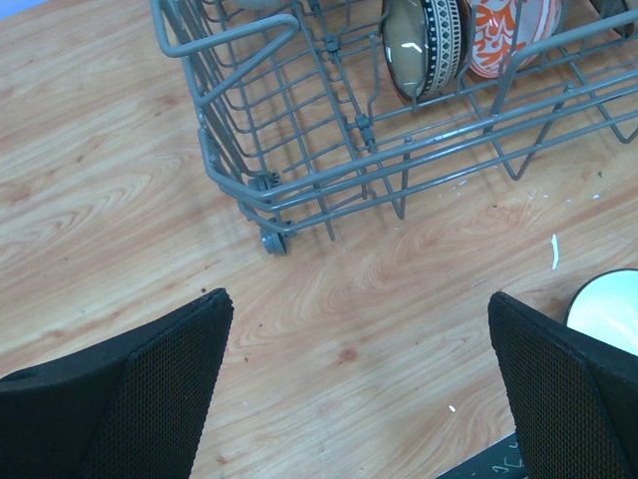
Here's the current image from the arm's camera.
Q: Quick one: pixel <462, 216> nearer the lens than pixel <21, 87>?
Options: Yes | No
A: Yes
Q: Figure out whether pixel <72, 22> or pixel <318, 339> is nearer the camera.
Options: pixel <72, 22> | pixel <318, 339>
A: pixel <318, 339>
Q: Work out which of pixel <411, 271> and pixel <57, 35> is closer to the camera.
Options: pixel <57, 35> | pixel <411, 271>
A: pixel <411, 271>
Q: Camera-to-pixel <365, 73> range?
Options: 732 mm | 1126 mm | 309 mm | 476 mm
A: 476 mm
Q: distance from pixel <21, 87> to pixel <72, 22>?
Options: 55 mm | 107 mm | 29 mm
A: 107 mm
Q: Can you estimate how far pixel <462, 216> is from pixel <318, 339>?
Options: 314 mm | 560 mm | 176 mm | 999 mm
A: 176 mm
Q: Let me check the distance from pixel <365, 73> to pixel <57, 35>.
Options: 1249 mm | 398 mm | 705 mm
A: 398 mm
